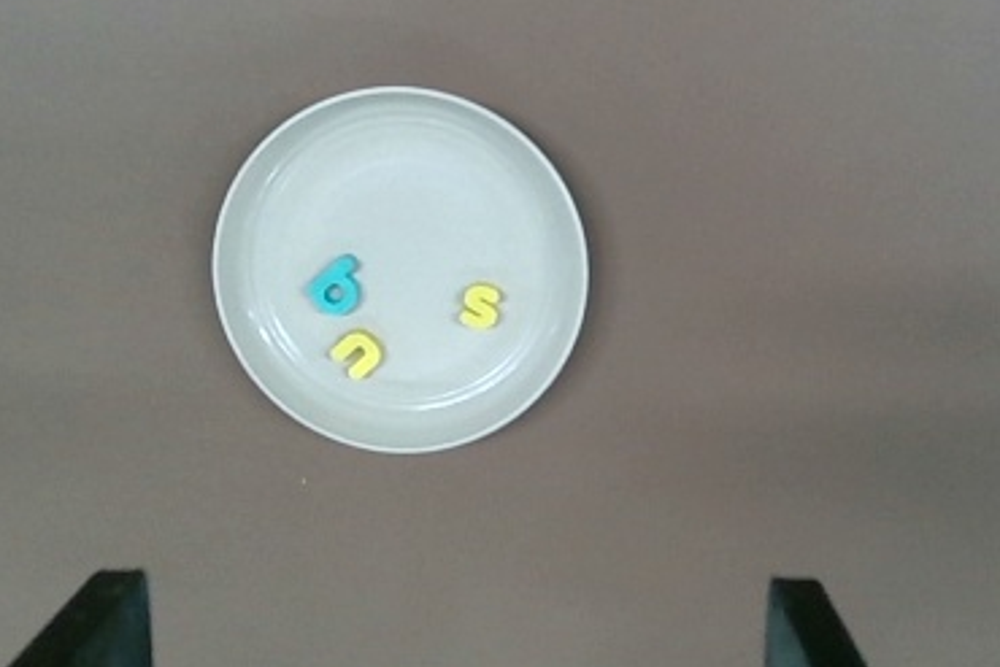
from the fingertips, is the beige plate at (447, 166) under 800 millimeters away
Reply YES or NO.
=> YES
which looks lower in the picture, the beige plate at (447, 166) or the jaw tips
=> the jaw tips
